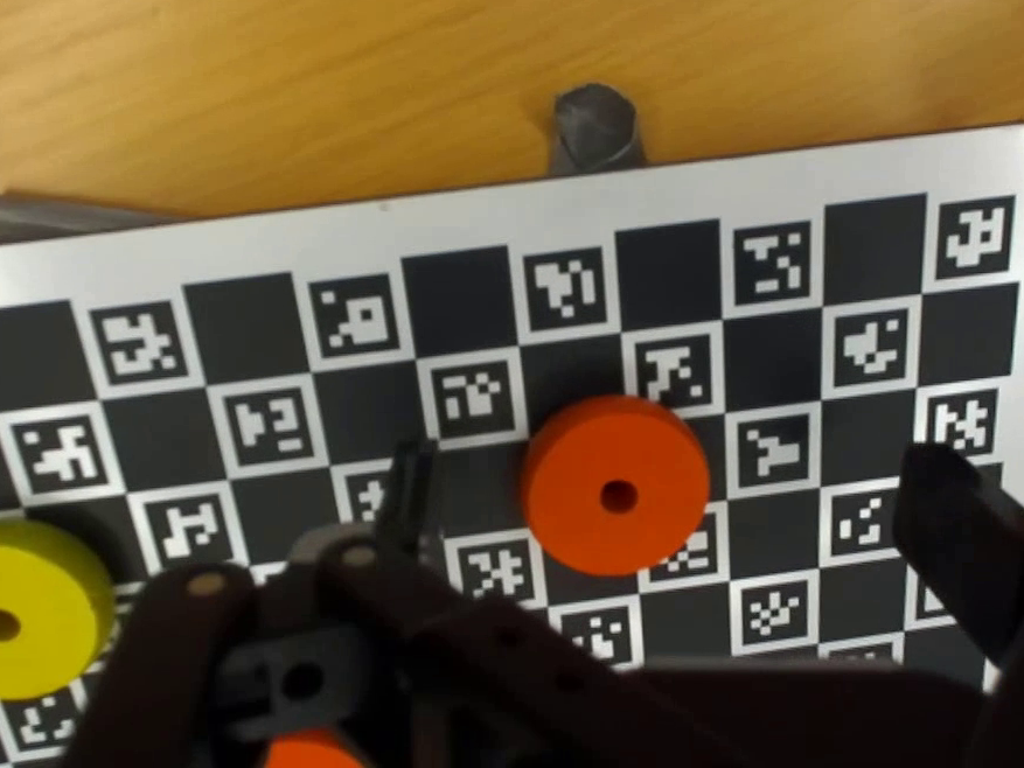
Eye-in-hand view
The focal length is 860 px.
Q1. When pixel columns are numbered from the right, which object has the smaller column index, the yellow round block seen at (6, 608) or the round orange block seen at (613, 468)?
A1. The round orange block.

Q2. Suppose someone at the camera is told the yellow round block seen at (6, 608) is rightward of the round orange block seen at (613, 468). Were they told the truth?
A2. No.

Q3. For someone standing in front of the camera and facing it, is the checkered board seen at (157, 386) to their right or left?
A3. Right.

